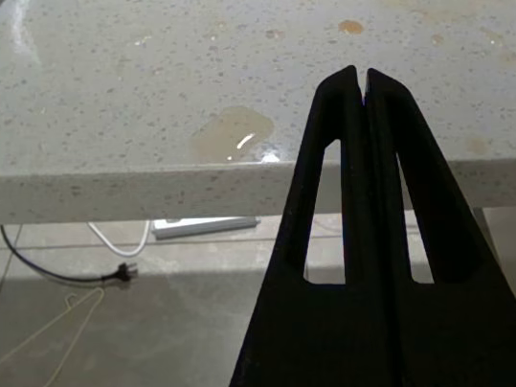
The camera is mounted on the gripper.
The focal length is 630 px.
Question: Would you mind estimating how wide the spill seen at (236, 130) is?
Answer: 4.1cm

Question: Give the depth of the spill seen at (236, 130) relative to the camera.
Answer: 33.5cm

